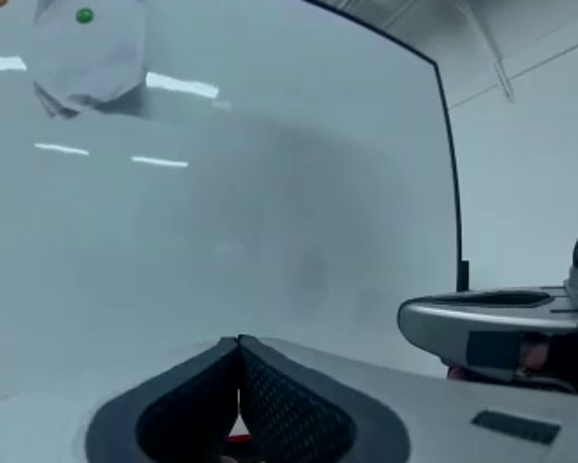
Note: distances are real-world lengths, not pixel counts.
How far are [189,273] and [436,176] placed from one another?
1.942ft

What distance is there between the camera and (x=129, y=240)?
0.313 m

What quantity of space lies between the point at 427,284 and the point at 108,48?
2.456 feet

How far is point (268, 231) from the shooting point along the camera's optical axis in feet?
1.341

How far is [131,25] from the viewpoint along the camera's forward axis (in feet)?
0.937

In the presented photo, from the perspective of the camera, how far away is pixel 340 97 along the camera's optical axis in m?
0.497

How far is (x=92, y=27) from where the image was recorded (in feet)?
0.910

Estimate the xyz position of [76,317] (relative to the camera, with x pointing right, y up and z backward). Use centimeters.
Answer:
(-27.1, -12.3, -27.5)

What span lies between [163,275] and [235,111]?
0.903 ft

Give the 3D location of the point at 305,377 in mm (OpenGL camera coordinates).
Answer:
(6, -45, -79)

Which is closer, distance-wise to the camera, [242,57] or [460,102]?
[242,57]

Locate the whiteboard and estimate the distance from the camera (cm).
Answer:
[187, 229], 35.1 cm

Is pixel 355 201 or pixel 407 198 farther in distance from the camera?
pixel 407 198

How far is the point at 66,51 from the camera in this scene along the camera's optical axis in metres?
0.260

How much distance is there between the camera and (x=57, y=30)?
25.0cm

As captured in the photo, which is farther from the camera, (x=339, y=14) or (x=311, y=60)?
(x=339, y=14)

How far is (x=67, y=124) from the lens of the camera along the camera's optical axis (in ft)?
0.892

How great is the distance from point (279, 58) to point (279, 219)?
0.299 metres

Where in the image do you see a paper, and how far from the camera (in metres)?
(88, 69), 0.277 metres
